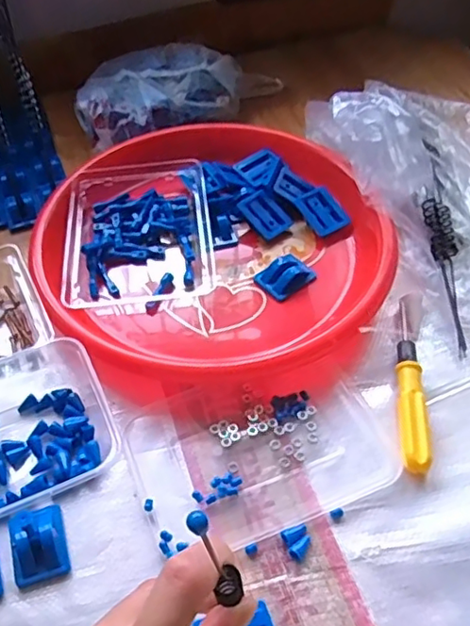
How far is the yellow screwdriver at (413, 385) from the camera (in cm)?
42.3
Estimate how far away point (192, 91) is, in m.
0.63
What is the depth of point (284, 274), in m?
0.48
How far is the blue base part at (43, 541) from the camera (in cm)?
36.7
